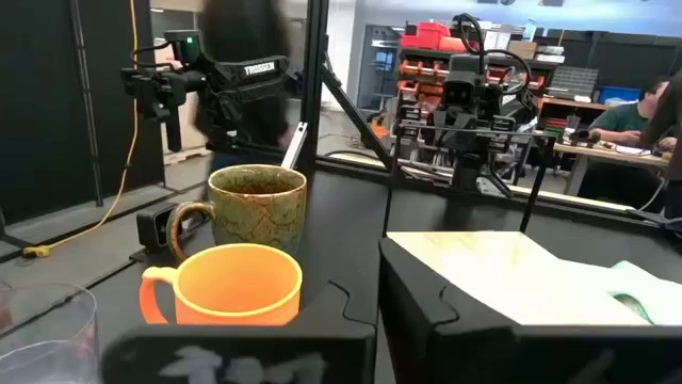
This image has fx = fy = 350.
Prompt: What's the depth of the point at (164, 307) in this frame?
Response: About 33.4 centimeters

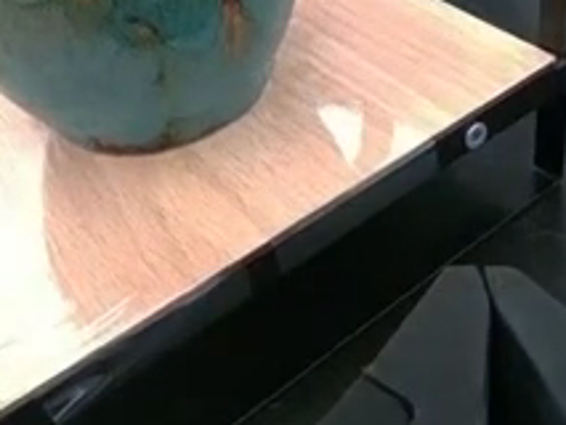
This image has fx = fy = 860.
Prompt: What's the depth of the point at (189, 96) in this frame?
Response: About 20.9 centimeters

